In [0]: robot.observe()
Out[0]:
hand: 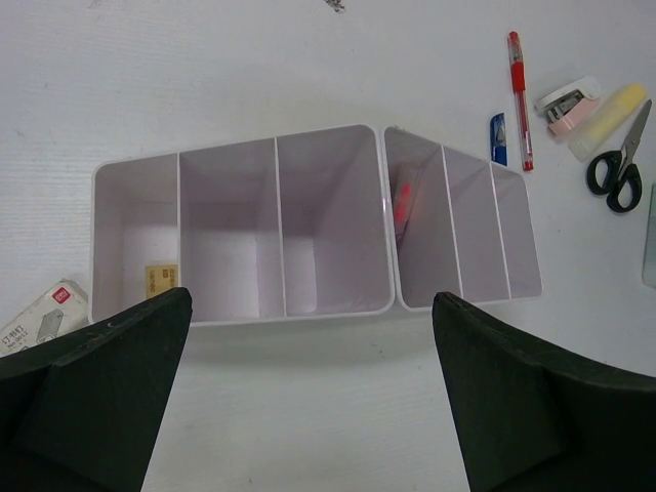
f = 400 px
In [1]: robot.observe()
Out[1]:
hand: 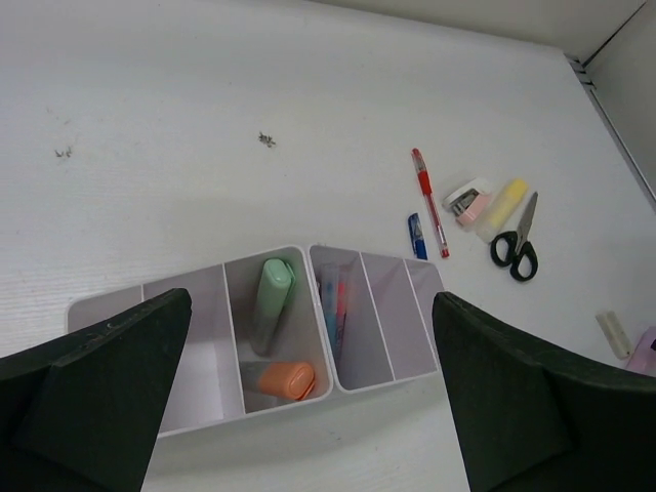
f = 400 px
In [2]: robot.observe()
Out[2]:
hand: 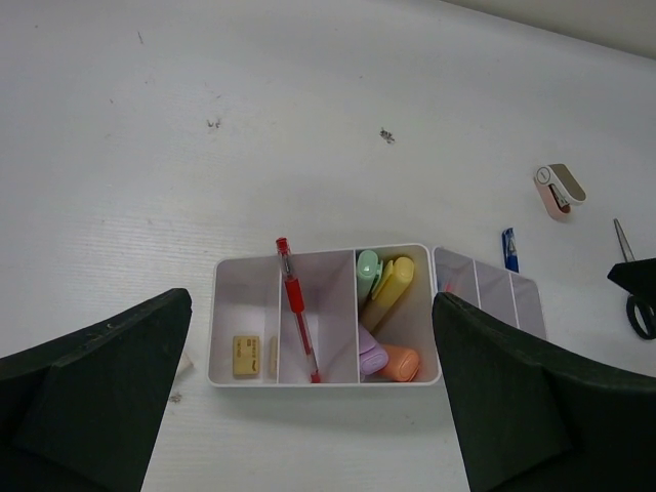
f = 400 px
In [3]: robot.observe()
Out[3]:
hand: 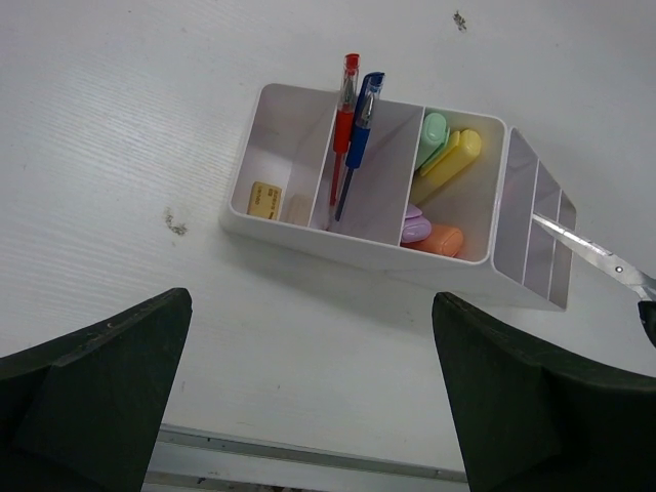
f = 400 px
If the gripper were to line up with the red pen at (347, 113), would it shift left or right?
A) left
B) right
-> B
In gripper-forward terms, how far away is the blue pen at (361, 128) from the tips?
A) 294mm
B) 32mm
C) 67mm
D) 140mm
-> D
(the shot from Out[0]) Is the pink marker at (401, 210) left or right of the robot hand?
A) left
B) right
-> B
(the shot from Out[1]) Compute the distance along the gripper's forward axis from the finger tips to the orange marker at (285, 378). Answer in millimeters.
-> 10mm
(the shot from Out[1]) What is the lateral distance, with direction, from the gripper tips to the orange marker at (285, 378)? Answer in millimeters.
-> 17mm to the left
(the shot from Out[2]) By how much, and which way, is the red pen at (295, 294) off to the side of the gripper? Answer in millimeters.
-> 16mm to the left
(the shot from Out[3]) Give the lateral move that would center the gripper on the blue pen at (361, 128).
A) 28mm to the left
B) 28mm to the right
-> B
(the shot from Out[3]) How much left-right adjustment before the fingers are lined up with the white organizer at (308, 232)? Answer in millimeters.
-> 5mm to the left
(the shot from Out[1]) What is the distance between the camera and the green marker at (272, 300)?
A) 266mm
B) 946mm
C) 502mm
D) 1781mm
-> A
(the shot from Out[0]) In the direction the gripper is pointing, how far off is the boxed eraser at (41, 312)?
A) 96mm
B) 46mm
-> B
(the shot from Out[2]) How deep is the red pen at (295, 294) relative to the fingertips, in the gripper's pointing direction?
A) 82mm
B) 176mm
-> A
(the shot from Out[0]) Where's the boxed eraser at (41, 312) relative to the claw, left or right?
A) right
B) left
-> B
